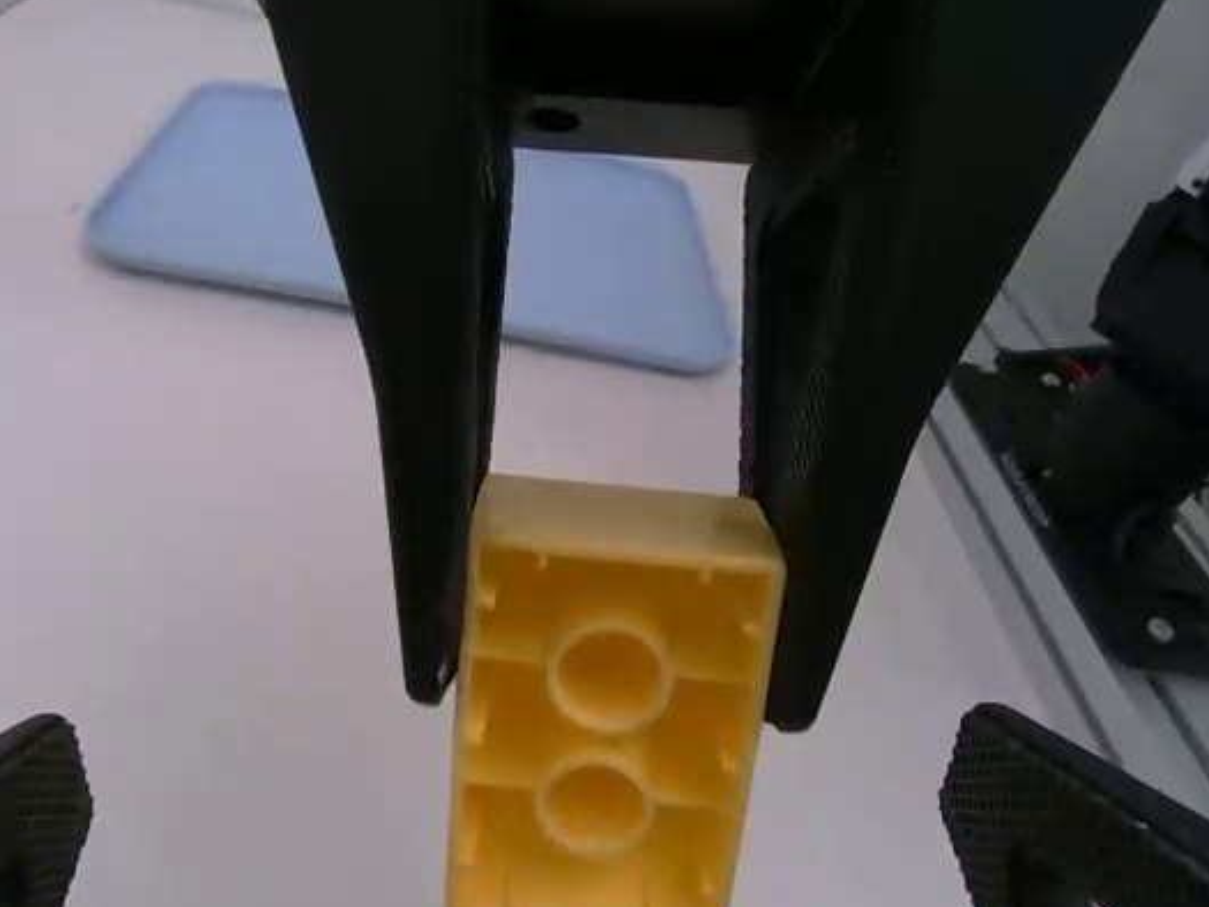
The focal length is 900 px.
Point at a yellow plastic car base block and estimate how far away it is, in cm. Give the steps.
Pixel: (620, 618)
Edge pixels: (460, 697), (758, 725)
Apparent size = √((758 − 460)² + (725 − 697)²) = 299 px
Actual size ≈ 3.1 cm
Distance from the camera = focal length × actual size ÷ apparent size = 900 × 3.1 ÷ 299 = 9.3 cm
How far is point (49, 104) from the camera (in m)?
0.616
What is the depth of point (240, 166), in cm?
60.1
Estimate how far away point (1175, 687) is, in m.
0.403
